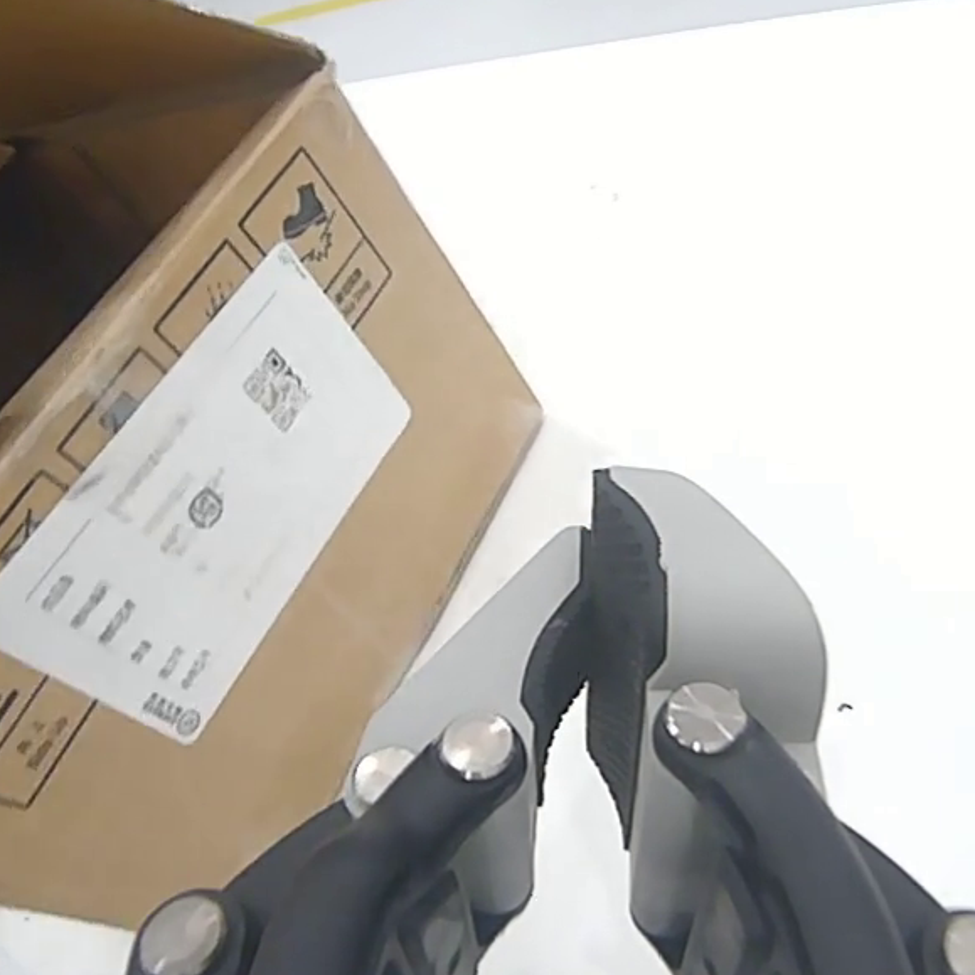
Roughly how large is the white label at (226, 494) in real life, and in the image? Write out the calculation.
Real size ~ 12.3 cm
Opposite edges: (71, 686), (356, 336)
Apparent size = sqrt((356 - 71)**2 + (686 - 336)**2) = 451 px
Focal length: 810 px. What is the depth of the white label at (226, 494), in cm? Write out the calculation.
Distance from the camera = focal length * real size / apparent size = 810 * 12.3 / 451 = 22.1 cm
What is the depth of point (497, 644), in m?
0.10
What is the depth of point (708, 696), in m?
0.09
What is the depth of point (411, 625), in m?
0.30
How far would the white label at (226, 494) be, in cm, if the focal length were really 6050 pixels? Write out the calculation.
Distance from the camera = focal length * real size / apparent size = 6050 * 12.3 / 451 = 165.0 cm
